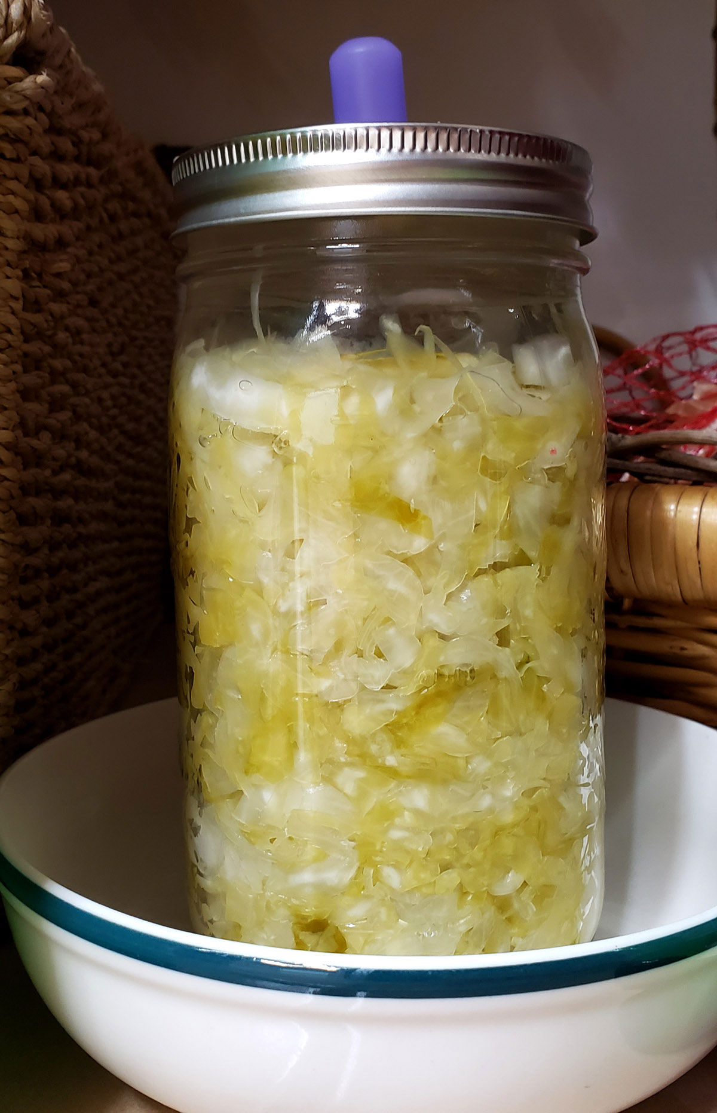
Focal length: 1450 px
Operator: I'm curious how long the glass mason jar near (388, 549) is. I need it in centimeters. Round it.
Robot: 18 cm
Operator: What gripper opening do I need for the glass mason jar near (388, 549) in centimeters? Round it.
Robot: 9 cm
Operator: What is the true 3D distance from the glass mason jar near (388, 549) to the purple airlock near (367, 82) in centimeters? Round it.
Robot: 10 cm
